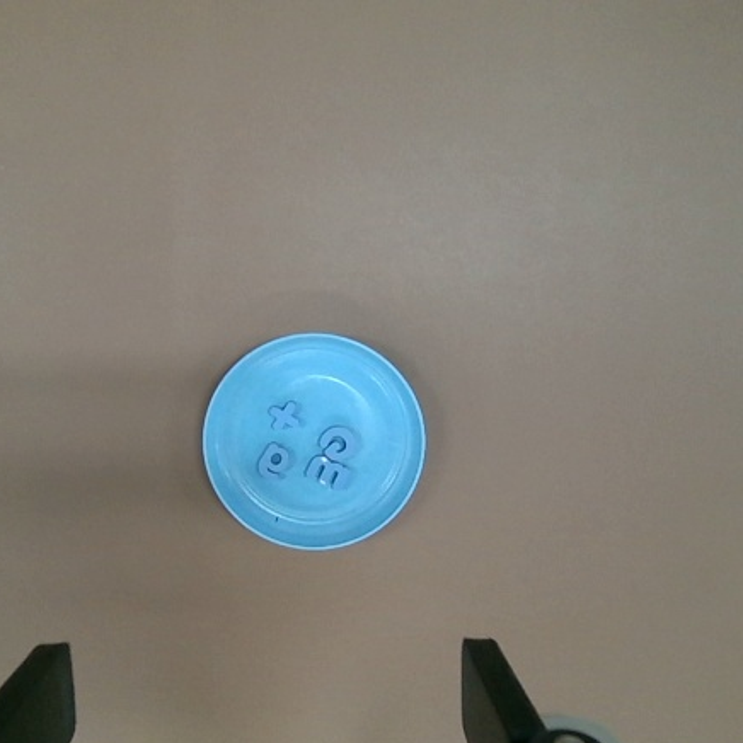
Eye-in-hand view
### how much do we shift the wrist sideways to center the fingers on the blue plate at (312, 443)
Use millimeters. Tell me briefly.
17 millimeters to the right.

### In the approach direction, what's the distance between the fingertips and the blue plate at (312, 443), in millimeters? Tell me briefly.
443 millimeters more.

